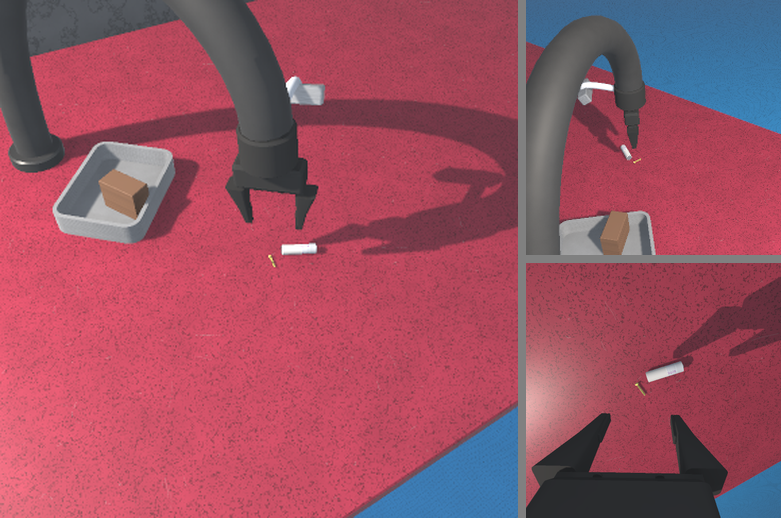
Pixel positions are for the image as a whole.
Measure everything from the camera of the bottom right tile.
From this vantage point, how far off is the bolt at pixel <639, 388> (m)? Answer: It's roughly 0.217 metres from the lens.
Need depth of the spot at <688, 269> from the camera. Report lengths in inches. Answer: 6.4 inches, roughly.
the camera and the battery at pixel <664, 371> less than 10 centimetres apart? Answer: No.
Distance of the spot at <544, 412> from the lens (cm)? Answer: The depth is 22.7 centimetres.
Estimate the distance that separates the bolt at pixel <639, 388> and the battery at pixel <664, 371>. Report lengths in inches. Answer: 1.8 inches
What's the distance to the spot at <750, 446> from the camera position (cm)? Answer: Close to 29.0 centimetres.
